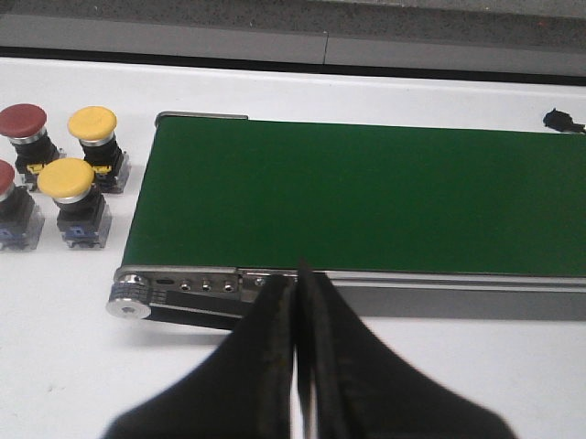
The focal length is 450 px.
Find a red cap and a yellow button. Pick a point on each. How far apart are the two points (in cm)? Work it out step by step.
Red cap: at (21, 119), depth ≈ 37.3 cm
Yellow button: at (92, 123), depth ≈ 37.6 cm
Gap across the image ≈ 5.6 cm
Depth gap = 37.6 - 37.3 = 0.3 cm
Straight-line distance = √(gap across the image² + depth gap²) = √(5.6² + 0.3²) = 5.6 cm
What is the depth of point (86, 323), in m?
0.346
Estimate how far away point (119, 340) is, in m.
0.340
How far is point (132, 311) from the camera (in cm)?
29.3
